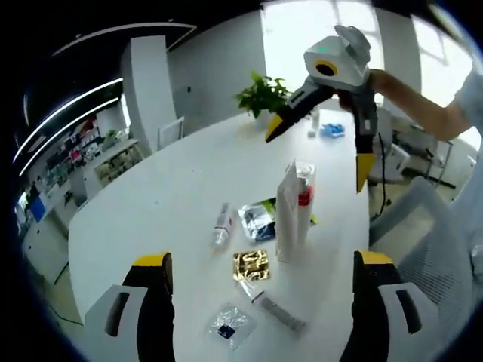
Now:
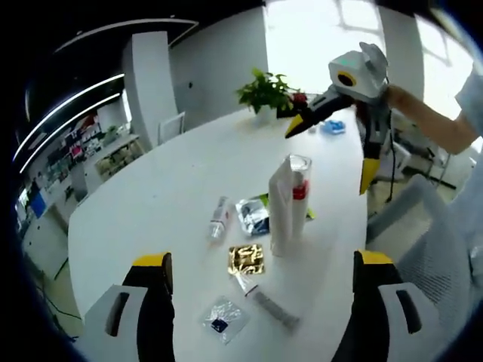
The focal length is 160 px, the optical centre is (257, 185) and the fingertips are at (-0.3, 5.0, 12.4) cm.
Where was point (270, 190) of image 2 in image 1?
[278, 198]
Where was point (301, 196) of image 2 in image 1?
[306, 202]
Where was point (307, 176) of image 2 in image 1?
[311, 182]
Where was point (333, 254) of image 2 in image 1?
[337, 258]
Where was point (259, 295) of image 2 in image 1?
[266, 301]
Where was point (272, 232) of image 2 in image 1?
[278, 239]
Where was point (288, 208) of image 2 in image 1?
[294, 215]
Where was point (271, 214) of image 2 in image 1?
[277, 221]
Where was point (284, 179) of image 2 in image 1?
[291, 186]
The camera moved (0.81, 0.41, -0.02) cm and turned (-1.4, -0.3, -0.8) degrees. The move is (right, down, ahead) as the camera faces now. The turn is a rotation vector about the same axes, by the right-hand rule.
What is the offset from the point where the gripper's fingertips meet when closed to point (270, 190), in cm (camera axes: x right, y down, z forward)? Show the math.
In image 1: (278, 198)
Lens distortion: small
Corrected for the turn = (278, 198) rotated by (1.4, 0.3, 0.8) degrees = (279, 194)
Parallax in x = 279 − 270 = 9 px, too small to triangulate
Estimated depth ≈ 15.0 cm
Right of the camera = (x − centre x) × depth / focal length = (270 − 257) × 15.0 / 160 = 1.2 cm
Down from the camera = (y − centre y) × depth / focal length = (190 − 185) × 15.0 / 160 = 0.5 cm
Offset = (right, down, depth) − fingertips = (1.2, 0.5, 15.0) − (-0.3, 5.0, 12.4) = (1.5, -4.5, 2.6) cm
Between the fingers? no
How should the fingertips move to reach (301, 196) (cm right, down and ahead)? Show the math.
In image 1: (306, 202)
Lens distortion: small
Corrected for the turn = (306, 202) rotated by (1.4, 0.3, 0.8) degrees = (307, 199)
Parallax in x = 307 − 301 = 6 px, too small to triangulate
Estimated depth ≈ 21.5 cm
Right of the camera = (x − centre x) × depth / focal length = (301 − 257) × 21.5 / 160 = 5.9 cm
Down from the camera = (y − centre y) × depth / focal length = (196 − 185) × 21.5 / 160 = 1.5 cm
Offset = (right, down, depth) − fingertips = (5.9, 1.5, 21.5) − (-0.3, 5.0, 12.4) = (6.2, -3.5, 9.1) cm
Between the fingers? no
